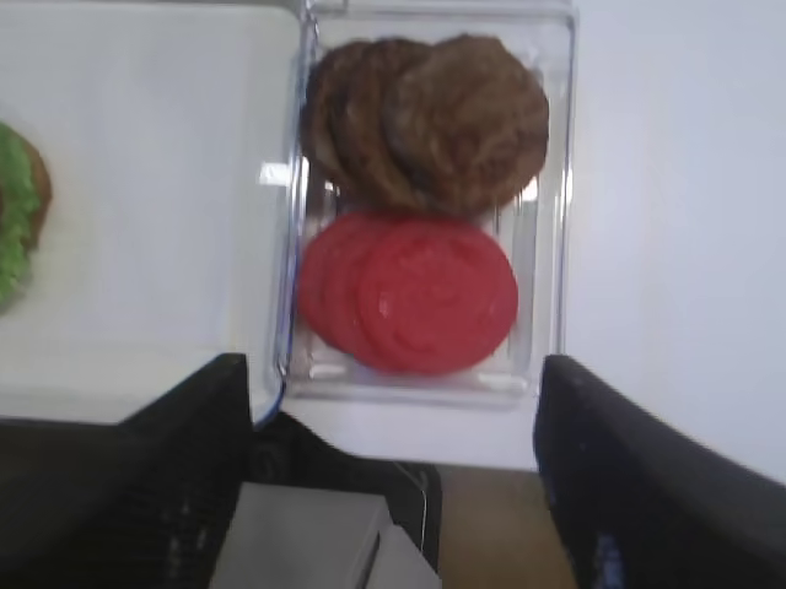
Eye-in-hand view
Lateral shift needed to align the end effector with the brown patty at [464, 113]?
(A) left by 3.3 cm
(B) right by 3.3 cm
B
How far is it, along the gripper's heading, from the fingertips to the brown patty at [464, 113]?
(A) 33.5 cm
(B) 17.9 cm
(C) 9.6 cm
B
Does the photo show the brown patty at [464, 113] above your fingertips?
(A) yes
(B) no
A
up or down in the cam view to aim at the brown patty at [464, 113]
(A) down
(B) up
B
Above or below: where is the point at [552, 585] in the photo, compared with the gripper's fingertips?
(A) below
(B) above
A
